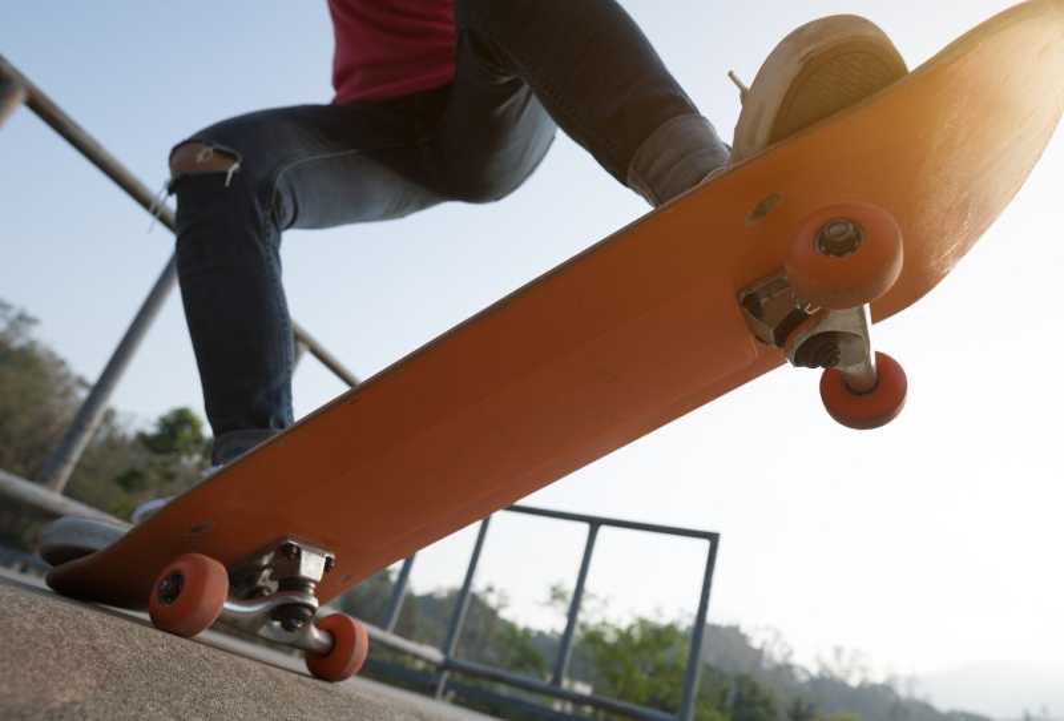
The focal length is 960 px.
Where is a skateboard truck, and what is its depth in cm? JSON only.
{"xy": [835, 310], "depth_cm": 57.0}
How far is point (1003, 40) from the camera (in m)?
0.547
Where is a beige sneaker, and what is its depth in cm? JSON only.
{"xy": [814, 80], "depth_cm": 57.1}
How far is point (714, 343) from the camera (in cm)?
66.6
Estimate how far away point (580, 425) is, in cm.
70.2
